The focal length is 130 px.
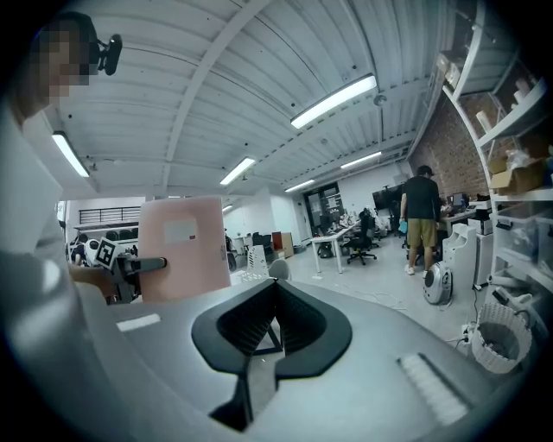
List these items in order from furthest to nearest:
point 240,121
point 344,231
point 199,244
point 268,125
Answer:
point 344,231 > point 268,125 > point 240,121 > point 199,244

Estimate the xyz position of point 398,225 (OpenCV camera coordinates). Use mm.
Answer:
(4355, 366, 3667)

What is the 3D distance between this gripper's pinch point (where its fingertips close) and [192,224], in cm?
29.4

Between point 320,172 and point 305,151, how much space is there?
1.43 meters

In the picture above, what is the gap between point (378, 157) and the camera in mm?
3587

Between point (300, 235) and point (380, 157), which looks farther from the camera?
point (300, 235)

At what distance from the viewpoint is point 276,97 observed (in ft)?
4.79

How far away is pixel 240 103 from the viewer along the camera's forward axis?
1452mm

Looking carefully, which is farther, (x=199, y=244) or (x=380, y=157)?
(x=380, y=157)

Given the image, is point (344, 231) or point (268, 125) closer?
point (268, 125)

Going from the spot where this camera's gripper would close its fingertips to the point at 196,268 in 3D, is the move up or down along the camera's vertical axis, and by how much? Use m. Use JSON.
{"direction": "down", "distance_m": 0.079}

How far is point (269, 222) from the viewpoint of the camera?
483.3cm

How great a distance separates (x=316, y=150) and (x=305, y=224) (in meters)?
3.21

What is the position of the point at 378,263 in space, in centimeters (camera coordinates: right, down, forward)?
(212.9, 101.8, 226.0)

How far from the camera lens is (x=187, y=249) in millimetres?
286

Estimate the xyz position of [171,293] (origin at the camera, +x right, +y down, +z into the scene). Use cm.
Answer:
(-25.6, 18.9, 23.8)

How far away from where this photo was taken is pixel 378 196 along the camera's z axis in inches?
170.17

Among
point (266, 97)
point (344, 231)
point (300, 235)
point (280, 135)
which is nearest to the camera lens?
point (266, 97)

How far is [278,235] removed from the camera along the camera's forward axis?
4611 mm

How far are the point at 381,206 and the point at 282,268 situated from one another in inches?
197.81

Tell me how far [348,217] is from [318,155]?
2325mm

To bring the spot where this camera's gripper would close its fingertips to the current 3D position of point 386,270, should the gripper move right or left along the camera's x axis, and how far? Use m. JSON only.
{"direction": "right", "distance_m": 2.015}

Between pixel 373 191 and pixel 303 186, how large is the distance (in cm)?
287.1

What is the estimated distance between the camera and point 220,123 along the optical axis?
5.632 feet

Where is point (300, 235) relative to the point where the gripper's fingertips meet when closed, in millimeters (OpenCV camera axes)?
(970, 761, 5202)

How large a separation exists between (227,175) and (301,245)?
12.309 ft

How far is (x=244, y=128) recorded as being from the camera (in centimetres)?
196.7
